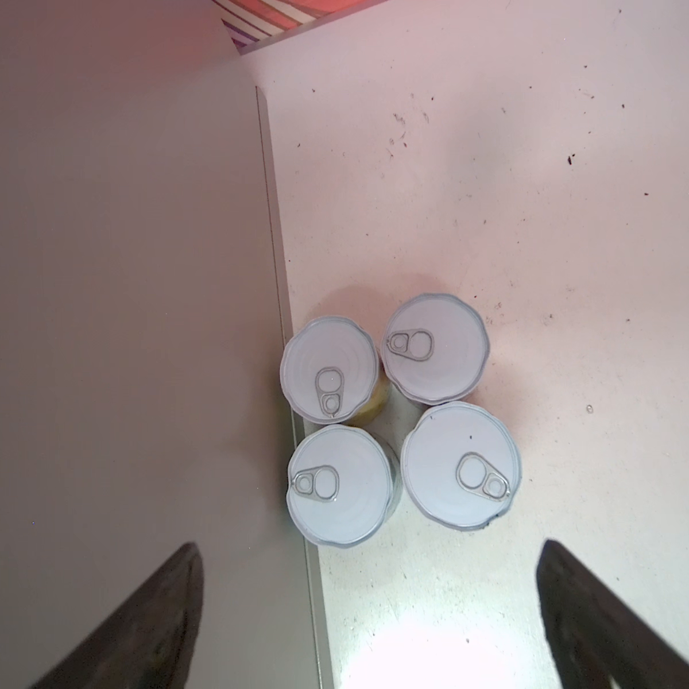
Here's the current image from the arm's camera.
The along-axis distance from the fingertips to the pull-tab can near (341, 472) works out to 14 centimeters.
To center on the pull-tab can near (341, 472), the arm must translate left.
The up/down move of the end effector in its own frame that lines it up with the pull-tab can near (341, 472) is 10 centimeters down.
